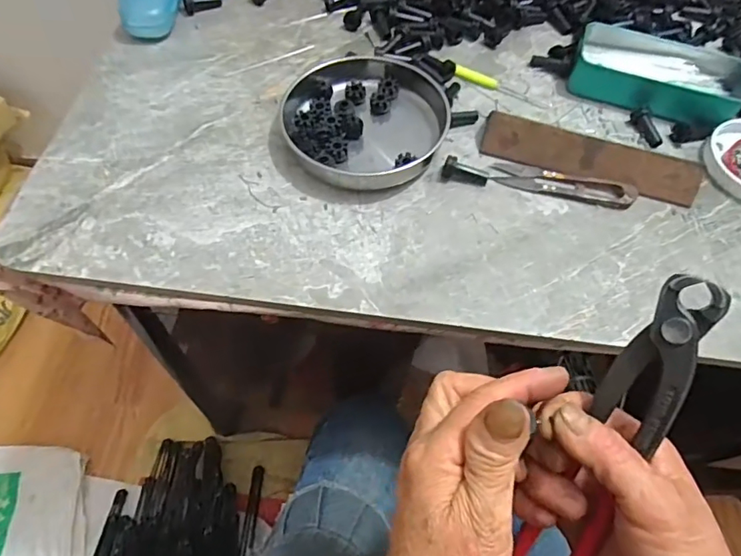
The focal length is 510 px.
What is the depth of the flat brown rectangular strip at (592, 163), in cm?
42.8
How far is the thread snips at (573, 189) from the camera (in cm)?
42.6
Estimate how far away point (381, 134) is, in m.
0.43
